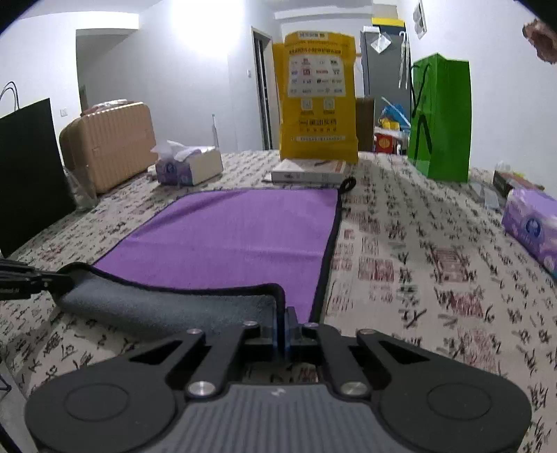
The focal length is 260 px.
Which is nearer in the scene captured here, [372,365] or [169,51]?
[372,365]

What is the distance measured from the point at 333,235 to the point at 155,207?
33.5 cm

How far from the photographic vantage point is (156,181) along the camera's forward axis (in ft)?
1.99

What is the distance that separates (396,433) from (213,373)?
0.156 ft

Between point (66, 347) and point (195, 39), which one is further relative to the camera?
point (195, 39)

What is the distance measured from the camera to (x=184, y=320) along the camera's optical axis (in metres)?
0.16

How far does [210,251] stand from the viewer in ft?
0.92

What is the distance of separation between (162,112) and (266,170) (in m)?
3.10

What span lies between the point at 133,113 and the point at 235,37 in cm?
273.2

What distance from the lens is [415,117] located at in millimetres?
498

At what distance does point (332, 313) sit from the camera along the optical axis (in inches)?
7.60

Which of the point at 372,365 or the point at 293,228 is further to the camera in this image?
the point at 293,228

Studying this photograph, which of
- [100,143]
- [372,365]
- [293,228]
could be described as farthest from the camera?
[100,143]

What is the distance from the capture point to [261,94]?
3313 millimetres

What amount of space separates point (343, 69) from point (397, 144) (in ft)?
5.17

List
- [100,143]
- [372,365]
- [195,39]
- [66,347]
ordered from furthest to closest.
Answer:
[195,39] > [100,143] > [66,347] > [372,365]

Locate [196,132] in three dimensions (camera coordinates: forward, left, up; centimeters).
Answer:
(279.8, 100.8, 144.8)

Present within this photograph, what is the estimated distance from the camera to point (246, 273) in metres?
0.24

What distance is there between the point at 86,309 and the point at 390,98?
3179mm

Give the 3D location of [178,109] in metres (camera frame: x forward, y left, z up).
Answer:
(2.681, 1.260, 1.761)

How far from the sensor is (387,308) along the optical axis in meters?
0.19

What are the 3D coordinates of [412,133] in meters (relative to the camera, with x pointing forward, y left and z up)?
(0.535, -0.329, 0.293)

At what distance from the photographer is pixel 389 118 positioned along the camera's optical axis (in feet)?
7.43
